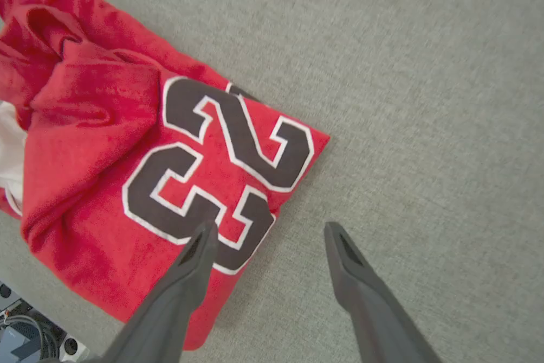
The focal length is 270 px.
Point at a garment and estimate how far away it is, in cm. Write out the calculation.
Position in the image: (161, 153)
Endpoints: (36, 256), (166, 42)
Size in pixels = √((166 - 36)² + (256 - 42)²) = 250 px
Physical size ≈ 13.6 cm
Depth = focal length × physical size / size in pixels = 270 × 13.6 / 250 = 14.7 cm
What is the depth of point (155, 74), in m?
0.136
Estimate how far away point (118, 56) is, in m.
0.142
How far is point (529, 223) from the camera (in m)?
0.142
